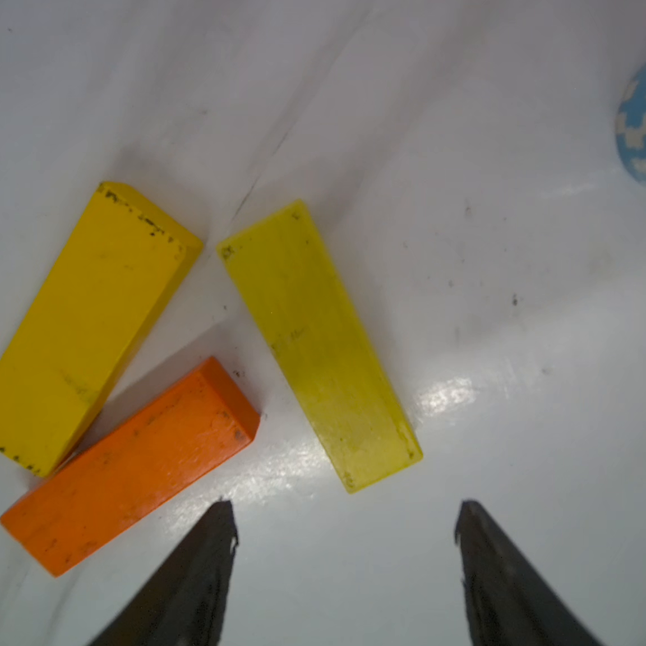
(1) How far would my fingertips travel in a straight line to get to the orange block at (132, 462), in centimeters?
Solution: 7.6 centimeters.
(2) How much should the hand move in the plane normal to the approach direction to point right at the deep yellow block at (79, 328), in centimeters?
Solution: 8.0 centimeters left / 3.3 centimeters up.
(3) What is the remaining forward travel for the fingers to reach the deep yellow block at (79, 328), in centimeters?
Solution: 3.6 centimeters.
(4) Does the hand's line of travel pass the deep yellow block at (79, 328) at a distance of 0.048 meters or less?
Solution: No.
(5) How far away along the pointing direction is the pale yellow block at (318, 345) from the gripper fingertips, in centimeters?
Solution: 3.5 centimeters.
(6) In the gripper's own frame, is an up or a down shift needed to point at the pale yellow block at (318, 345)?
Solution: Up.
